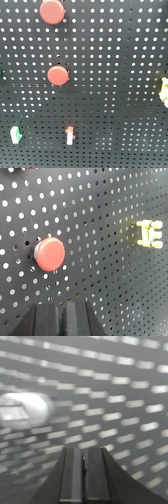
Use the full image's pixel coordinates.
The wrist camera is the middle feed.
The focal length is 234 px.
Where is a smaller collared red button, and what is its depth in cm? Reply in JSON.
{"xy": [50, 254], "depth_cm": 25.5}
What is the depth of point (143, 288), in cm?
45.2
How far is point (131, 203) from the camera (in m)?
0.388
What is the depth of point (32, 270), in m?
0.285
